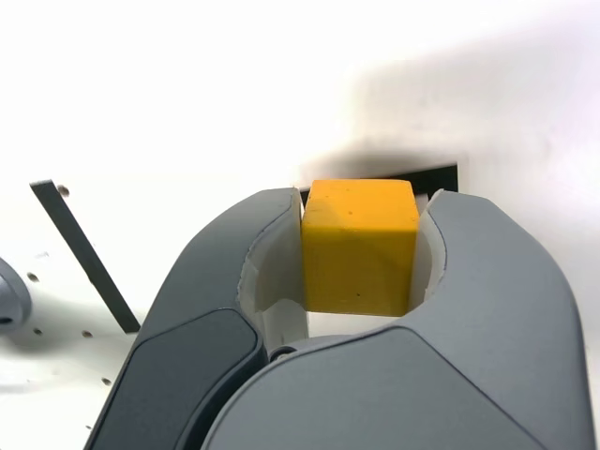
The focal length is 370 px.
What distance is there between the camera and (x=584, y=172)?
0.696ft

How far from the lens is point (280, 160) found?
230mm

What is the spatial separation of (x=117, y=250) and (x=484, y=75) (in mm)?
273

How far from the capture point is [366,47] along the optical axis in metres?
0.19

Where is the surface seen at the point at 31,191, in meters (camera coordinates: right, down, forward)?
(-0.193, -0.025, 0.264)

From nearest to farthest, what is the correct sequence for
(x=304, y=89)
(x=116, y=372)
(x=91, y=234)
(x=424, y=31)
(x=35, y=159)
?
(x=424, y=31)
(x=304, y=89)
(x=35, y=159)
(x=91, y=234)
(x=116, y=372)

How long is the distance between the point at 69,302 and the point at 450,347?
0.34 m

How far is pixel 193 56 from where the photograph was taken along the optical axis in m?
0.20

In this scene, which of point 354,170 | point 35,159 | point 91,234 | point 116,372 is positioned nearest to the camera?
point 354,170

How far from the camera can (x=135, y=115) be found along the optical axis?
0.742 ft

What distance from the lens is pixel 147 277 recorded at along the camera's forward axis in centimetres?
29.2

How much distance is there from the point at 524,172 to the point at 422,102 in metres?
0.08

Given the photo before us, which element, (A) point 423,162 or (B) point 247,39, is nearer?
(B) point 247,39

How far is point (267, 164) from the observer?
0.763 feet

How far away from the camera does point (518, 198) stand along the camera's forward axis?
0.22 meters

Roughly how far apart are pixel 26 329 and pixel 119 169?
21.6cm

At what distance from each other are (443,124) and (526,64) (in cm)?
4.8

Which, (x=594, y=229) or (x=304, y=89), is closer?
(x=304, y=89)

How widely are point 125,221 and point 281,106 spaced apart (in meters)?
0.14

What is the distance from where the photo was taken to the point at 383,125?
212mm

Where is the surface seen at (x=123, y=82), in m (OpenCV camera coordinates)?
(-0.104, -0.086, 0.217)

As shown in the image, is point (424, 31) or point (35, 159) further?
point (35, 159)

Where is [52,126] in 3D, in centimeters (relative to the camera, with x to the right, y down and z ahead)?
(-15.9, -6.5, 23.6)
